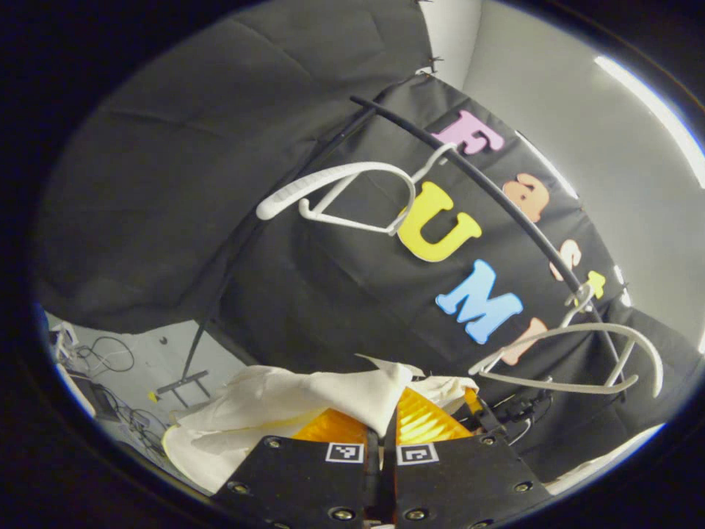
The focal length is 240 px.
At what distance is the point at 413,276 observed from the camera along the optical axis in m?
0.98

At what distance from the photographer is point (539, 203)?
834 millimetres

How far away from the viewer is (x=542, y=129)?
1116mm

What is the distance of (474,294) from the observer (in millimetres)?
926

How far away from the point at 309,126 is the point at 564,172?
1300 mm

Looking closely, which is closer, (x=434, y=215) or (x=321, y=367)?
(x=434, y=215)

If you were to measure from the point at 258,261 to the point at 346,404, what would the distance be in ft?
3.55

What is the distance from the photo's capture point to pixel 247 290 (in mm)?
1117

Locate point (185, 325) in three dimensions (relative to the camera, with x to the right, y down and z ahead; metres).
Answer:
(-1.017, 0.400, 1.103)

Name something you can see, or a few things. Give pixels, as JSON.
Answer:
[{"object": "cream-white garment", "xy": [292, 404]}, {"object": "black rail", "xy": [498, 198]}, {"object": "grey floor", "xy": [131, 353]}, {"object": "black rack leg", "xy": [194, 351]}]

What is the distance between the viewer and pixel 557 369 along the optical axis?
32.05 inches

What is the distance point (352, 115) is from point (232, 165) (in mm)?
585

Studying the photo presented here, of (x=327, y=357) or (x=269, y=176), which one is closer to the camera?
(x=269, y=176)

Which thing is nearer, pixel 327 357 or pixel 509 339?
pixel 509 339

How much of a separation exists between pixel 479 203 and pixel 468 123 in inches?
18.36

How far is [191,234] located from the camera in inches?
32.21

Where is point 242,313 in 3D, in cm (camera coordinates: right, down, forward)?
(-60.2, 29.5, 115.2)

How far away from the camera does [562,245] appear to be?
83.1 centimetres
